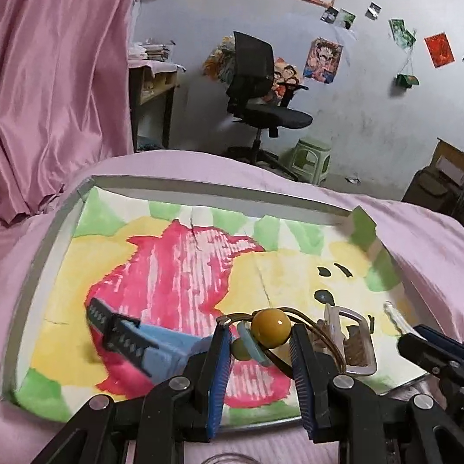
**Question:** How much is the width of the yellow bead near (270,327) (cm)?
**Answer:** 1.7 centimetres.

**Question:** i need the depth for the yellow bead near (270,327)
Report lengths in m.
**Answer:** 0.112 metres.

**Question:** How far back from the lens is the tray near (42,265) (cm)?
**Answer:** 15.3 centimetres.

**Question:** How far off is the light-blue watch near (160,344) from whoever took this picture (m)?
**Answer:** 0.124 metres.

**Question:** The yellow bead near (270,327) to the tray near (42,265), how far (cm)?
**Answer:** 17.5 centimetres.

